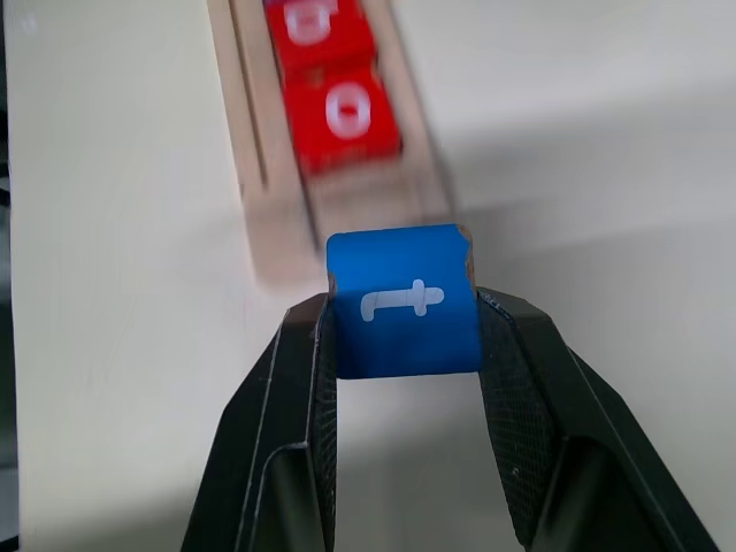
Taking 10 centimetres as the threshold, is pixel (209, 46) beyond it from the camera? Answer: yes
How far from the camera would you say pixel (257, 46) is? Answer: about 16 centimetres
Which sits in front relative to the camera, pixel (245, 84) or pixel (510, 358)? Answer: pixel (510, 358)
